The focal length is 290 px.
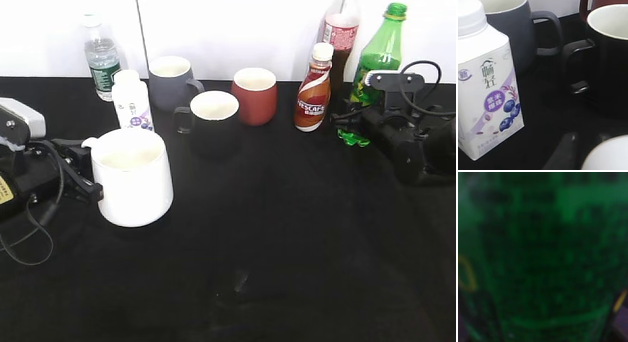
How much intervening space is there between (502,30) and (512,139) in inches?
4.38

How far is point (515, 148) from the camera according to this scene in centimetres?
25.5

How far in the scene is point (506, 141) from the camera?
26.1 centimetres

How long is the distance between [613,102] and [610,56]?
0.046 meters

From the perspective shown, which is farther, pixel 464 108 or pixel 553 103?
pixel 553 103

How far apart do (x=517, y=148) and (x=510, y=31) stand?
0.399 ft

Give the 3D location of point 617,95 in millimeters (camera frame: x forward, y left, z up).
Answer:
(262, -67, -10)

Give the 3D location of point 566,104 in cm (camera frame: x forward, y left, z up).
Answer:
(29.7, -2.4, -1.9)

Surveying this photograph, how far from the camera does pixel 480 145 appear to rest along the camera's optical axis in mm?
245

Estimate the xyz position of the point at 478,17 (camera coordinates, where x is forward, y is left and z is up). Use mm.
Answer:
(212, 44, 47)

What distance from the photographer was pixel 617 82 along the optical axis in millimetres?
255

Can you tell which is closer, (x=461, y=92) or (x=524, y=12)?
(x=461, y=92)

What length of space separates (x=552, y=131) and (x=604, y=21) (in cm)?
12.0

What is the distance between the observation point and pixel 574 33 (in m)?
0.431

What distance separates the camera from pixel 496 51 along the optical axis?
0.219 meters

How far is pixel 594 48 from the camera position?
0.254 meters

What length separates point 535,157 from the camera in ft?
0.804

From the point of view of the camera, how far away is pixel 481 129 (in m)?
0.239

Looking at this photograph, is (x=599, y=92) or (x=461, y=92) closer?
(x=461, y=92)

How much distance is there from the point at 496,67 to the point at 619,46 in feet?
0.327

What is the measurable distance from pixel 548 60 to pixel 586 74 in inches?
4.00
